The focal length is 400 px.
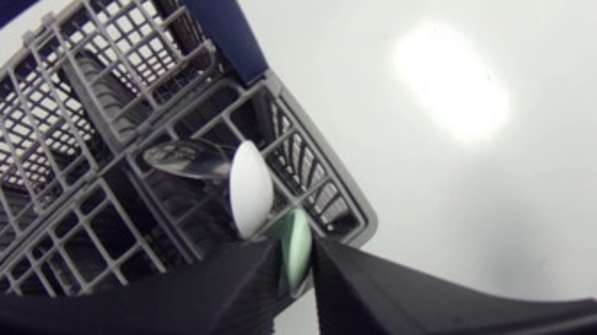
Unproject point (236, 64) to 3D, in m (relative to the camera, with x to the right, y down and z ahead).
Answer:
(-0.019, -0.031, 0.119)

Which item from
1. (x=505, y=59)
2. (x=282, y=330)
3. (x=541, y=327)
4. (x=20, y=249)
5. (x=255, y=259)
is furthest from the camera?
(x=505, y=59)

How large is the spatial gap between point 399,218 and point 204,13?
0.633 feet

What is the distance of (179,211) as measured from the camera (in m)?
0.130

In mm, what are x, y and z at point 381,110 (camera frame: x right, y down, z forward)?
(55, -37, 258)

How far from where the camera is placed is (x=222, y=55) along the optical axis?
119 mm

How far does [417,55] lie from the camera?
0.264m

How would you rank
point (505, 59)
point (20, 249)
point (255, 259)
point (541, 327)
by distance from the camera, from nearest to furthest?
point (541, 327), point (255, 259), point (20, 249), point (505, 59)

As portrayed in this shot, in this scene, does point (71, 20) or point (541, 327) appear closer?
point (541, 327)

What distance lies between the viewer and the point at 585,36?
0.268m

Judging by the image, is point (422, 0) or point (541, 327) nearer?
point (541, 327)

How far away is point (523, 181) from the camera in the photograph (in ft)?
0.816

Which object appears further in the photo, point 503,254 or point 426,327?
point 503,254

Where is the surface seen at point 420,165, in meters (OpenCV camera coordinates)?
(0.079, -0.001, 0.251)

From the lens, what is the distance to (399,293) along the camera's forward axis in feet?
0.200

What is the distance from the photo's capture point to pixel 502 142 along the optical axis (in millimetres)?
253

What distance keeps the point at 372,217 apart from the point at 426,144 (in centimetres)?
14.4

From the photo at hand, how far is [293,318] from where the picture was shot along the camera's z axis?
23.6 centimetres

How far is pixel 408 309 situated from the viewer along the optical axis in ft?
0.172

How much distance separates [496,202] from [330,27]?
0.167 m

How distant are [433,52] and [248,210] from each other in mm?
213

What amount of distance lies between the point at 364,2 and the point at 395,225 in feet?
0.521

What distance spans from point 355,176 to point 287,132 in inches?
4.93
